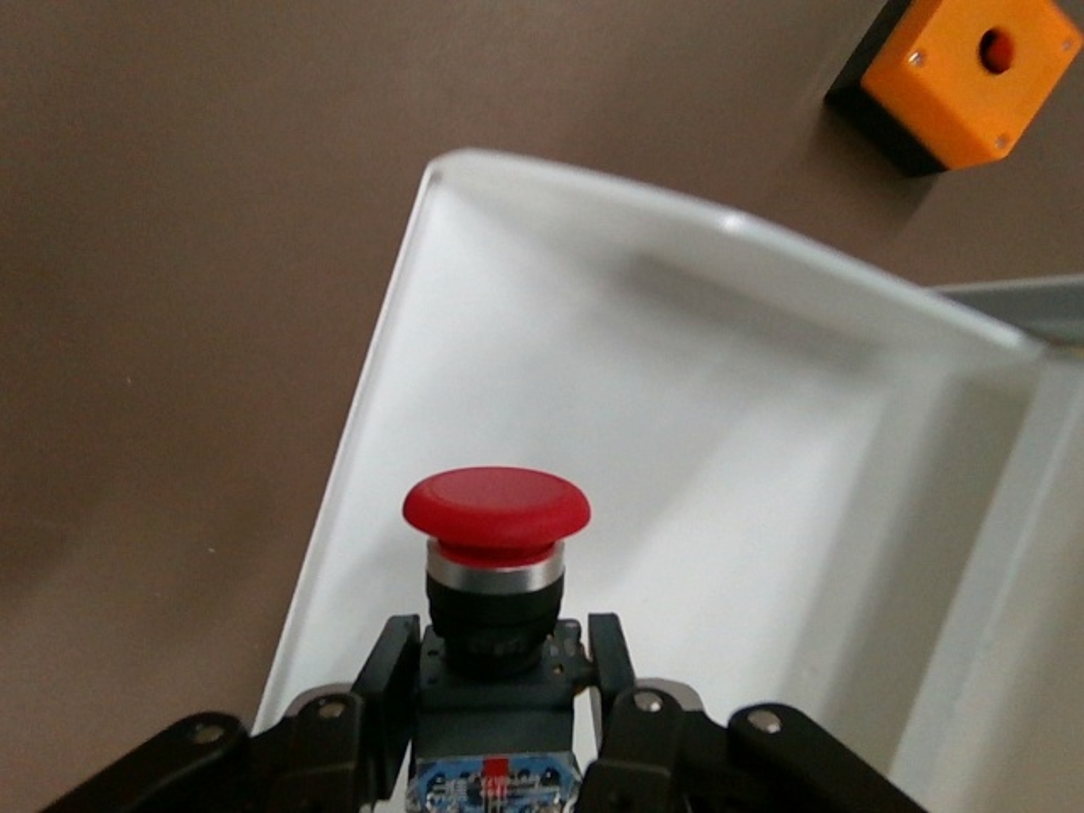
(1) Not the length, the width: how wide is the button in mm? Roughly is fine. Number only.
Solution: 38
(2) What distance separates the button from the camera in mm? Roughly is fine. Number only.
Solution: 131
